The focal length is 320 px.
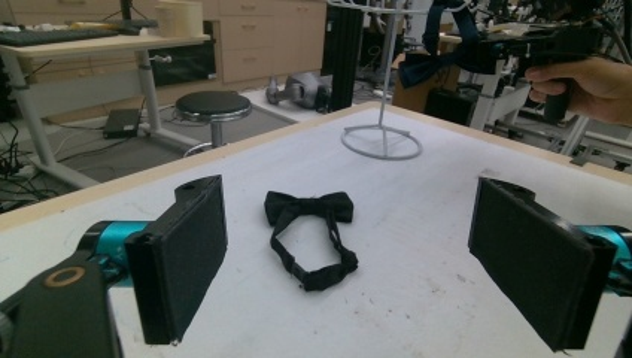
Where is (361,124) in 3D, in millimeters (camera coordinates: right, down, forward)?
(87, -104, 623)

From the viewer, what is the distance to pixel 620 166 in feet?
7.01

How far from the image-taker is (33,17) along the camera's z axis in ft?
5.98

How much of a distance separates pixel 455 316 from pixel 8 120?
277.7 centimetres

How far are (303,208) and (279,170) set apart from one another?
0.11 meters

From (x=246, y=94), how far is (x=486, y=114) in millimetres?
1946

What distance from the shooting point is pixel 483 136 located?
0.66m

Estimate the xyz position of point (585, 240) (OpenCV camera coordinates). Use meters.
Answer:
(0.050, 0.012, 0.060)

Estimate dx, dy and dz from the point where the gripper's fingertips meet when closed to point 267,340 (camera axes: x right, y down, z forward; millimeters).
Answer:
(-44, 108, 116)

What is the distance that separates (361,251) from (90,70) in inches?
92.04

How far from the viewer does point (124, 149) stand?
187.1cm

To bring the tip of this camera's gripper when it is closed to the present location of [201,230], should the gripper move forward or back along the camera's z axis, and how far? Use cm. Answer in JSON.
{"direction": "back", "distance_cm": 3.1}

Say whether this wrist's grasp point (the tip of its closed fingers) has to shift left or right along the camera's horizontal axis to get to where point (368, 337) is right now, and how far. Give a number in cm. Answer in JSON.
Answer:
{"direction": "right", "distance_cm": 2.9}

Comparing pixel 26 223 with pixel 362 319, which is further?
pixel 26 223

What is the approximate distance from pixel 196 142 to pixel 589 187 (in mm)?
1778

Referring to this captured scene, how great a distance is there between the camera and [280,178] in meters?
0.43

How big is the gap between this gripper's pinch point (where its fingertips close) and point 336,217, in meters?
0.24

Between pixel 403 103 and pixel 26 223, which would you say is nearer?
pixel 26 223

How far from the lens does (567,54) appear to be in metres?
0.37

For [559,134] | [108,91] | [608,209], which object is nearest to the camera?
[608,209]

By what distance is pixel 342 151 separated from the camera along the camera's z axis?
517 millimetres

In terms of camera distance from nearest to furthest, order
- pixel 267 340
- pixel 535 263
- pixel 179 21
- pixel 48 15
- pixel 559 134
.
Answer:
pixel 535 263, pixel 267 340, pixel 179 21, pixel 48 15, pixel 559 134

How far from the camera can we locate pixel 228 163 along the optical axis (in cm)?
45.5

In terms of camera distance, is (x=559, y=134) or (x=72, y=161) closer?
(x=72, y=161)

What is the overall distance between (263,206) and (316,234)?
0.08m

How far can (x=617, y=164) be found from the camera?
2.14 meters

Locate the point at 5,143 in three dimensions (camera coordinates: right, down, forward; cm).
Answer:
(-171.6, -19.2, 177.5)
